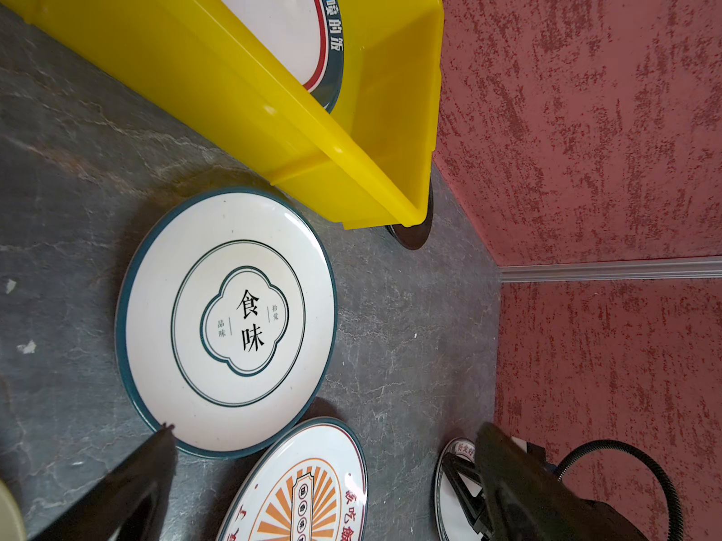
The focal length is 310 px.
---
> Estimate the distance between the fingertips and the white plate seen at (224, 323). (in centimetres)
Close to 14.9 centimetres.
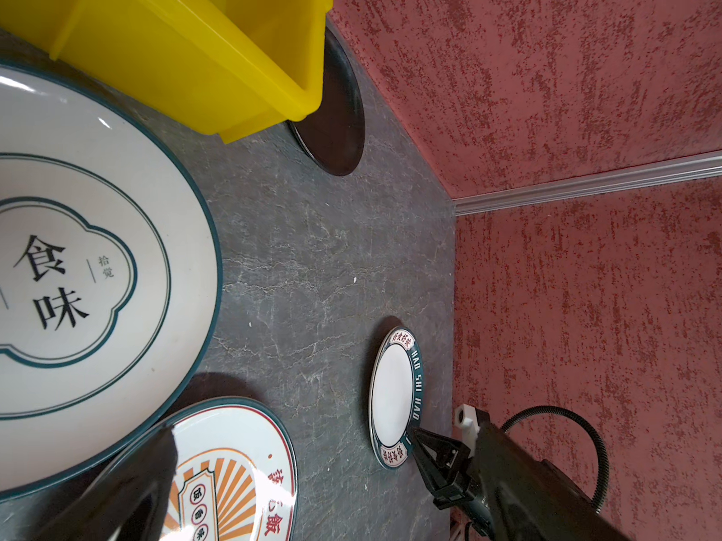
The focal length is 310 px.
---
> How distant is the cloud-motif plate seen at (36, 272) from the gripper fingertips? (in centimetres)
Estimated at 15.8 centimetres.
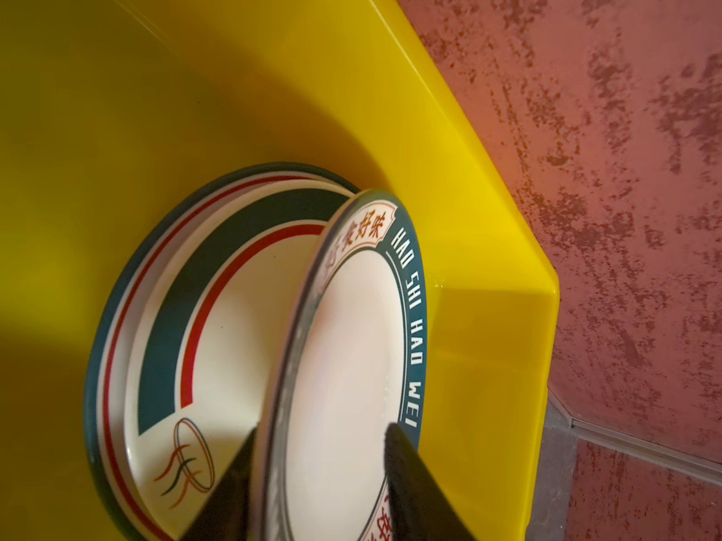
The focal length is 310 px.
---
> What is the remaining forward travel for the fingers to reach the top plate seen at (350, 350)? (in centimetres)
It's 4.7 centimetres.
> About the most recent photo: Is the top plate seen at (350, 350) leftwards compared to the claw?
no
